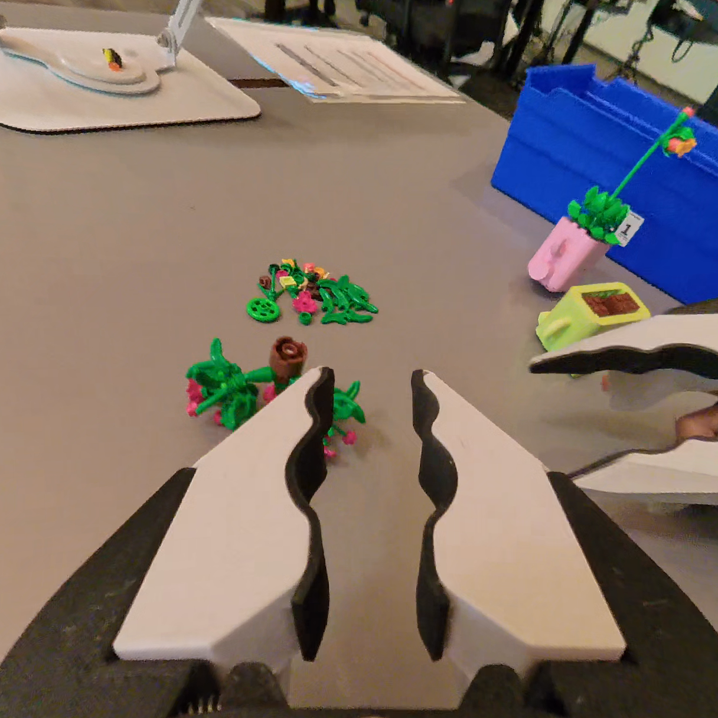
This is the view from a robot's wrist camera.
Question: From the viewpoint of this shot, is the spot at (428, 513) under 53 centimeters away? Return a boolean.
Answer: True

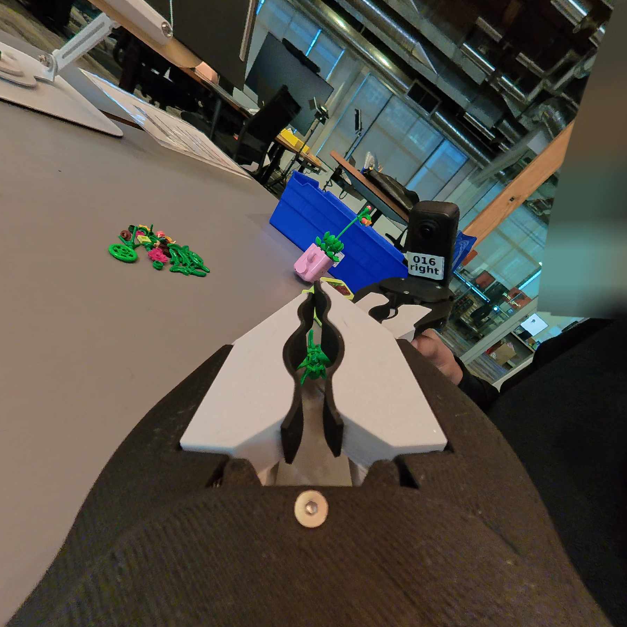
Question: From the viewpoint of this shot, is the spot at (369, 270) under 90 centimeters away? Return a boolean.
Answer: True

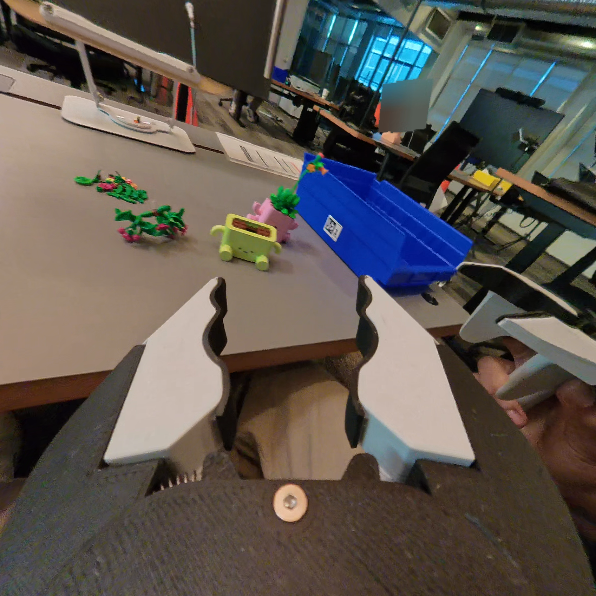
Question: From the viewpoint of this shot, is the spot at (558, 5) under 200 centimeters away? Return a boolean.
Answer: False

